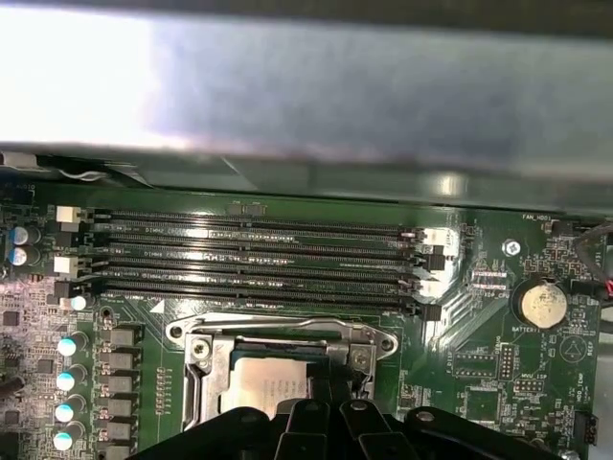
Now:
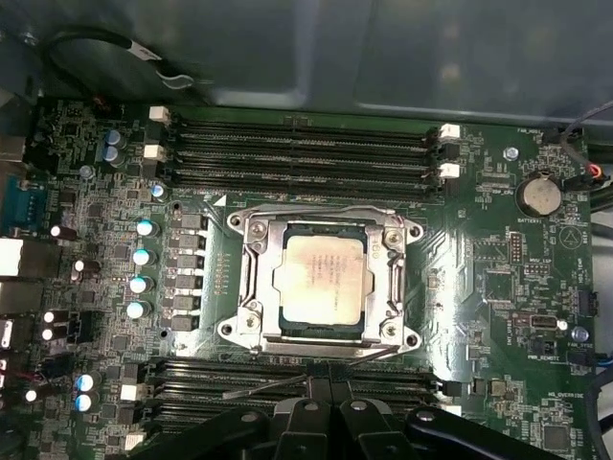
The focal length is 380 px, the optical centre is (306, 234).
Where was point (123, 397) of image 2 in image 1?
out of view
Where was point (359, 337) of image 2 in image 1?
out of view
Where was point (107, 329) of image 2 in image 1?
[37, 452]
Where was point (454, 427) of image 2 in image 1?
on the gripper
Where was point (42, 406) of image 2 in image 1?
out of view
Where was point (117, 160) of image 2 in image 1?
[29, 261]
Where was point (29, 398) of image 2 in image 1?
out of view
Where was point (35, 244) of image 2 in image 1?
out of view
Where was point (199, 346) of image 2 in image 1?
out of view
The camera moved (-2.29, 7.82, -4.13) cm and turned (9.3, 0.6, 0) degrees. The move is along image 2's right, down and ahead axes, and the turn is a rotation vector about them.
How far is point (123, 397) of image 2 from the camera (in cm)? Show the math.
Same point in image 1: out of view, so can't triangulate
Estimated depth ≈ 17.3 cm
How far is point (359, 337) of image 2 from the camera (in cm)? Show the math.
Same point in image 1: out of view, so can't triangulate
Estimated depth ≈ 19.1 cm
